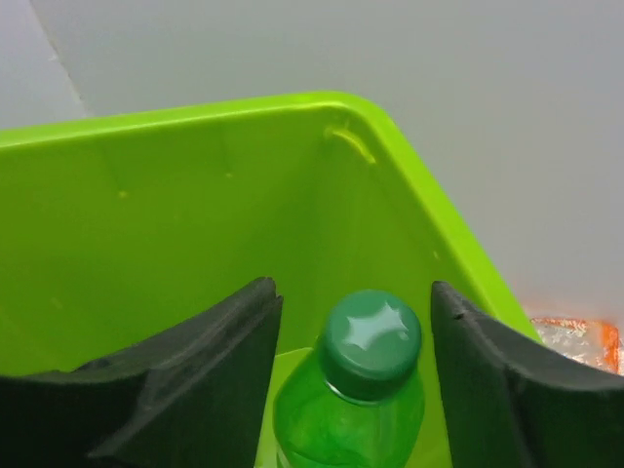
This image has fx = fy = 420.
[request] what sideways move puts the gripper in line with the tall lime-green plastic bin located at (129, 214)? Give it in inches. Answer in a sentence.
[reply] To line the gripper up with the tall lime-green plastic bin located at (129, 214), it needs to move 6.5 in to the left.
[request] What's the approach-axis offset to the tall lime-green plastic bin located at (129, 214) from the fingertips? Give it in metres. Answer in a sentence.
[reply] Counting only the direction the gripper points, the tall lime-green plastic bin located at (129, 214) is ahead of the jaw tips by 0.119 m.
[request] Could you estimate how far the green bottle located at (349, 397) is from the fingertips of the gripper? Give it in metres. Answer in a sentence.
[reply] Measured at the fingertips, my distance to the green bottle located at (349, 397) is 0.037 m.
